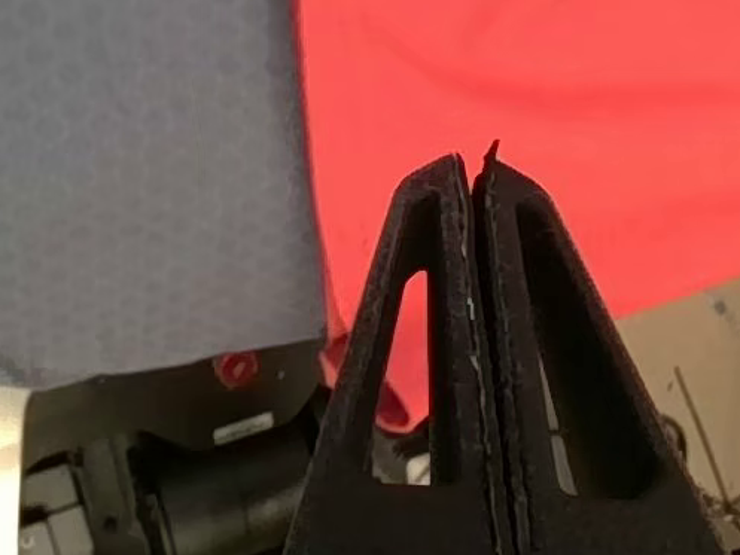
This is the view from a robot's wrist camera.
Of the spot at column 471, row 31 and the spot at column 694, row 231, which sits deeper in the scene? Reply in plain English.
Farther: the spot at column 694, row 231
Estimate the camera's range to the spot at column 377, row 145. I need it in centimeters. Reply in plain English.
The camera is 25.0 cm from the spot at column 377, row 145.
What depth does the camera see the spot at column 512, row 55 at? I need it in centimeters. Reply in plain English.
I'd say 25.4 cm.
